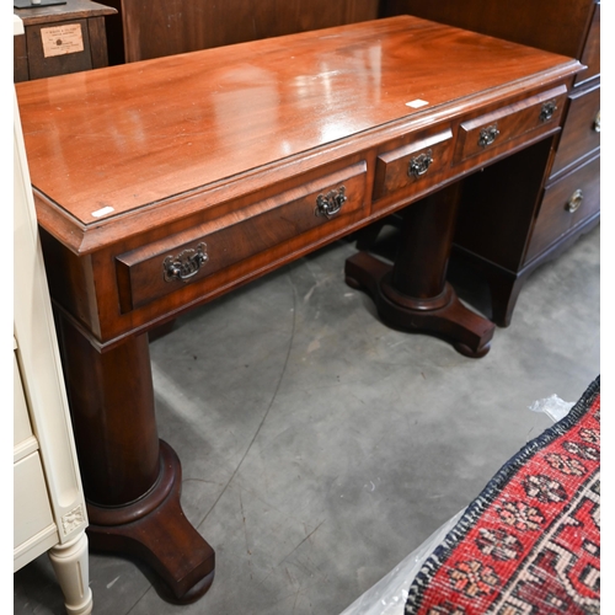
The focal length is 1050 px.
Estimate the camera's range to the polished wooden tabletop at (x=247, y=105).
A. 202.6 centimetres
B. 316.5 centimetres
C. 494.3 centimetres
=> A.
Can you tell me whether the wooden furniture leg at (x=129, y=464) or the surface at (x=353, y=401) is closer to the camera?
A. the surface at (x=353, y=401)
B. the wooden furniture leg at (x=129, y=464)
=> B.
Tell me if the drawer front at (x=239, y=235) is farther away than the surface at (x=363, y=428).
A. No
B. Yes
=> A.
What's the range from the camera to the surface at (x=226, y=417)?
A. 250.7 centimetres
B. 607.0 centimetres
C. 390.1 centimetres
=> A.
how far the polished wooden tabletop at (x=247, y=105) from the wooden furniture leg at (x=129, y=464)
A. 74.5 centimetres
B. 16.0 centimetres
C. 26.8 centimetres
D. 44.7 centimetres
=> A.
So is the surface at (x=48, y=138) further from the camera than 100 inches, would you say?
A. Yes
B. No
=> B.
